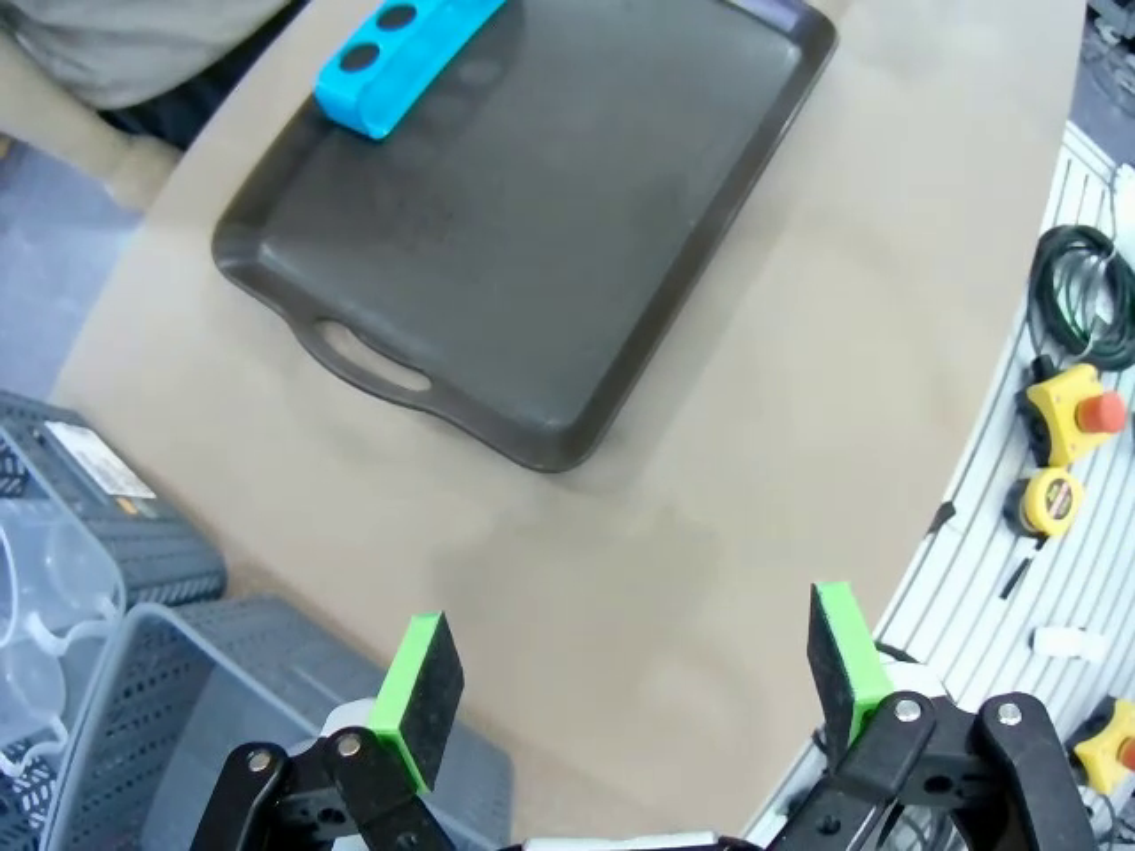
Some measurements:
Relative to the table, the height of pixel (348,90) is 56 millimetres.
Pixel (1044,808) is 319 millimetres above the table.
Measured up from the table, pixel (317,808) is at 289 millimetres.
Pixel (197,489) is 0 millimetres above the table.
